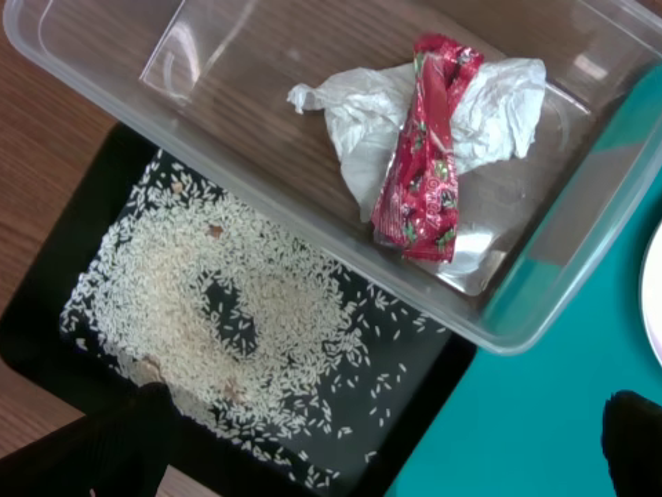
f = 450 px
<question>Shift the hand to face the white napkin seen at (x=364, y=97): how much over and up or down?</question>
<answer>Left by 0.6 inches; up by 1.5 inches</answer>
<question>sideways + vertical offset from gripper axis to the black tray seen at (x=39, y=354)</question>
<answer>Left by 9.6 inches; down by 5.0 inches</answer>
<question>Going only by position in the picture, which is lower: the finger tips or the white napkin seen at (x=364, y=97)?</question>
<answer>The finger tips</answer>
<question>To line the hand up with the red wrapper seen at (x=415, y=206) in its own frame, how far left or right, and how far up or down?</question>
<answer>Right by 0.6 inches; down by 0.9 inches</answer>
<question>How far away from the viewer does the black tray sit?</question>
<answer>12.1 inches</answer>
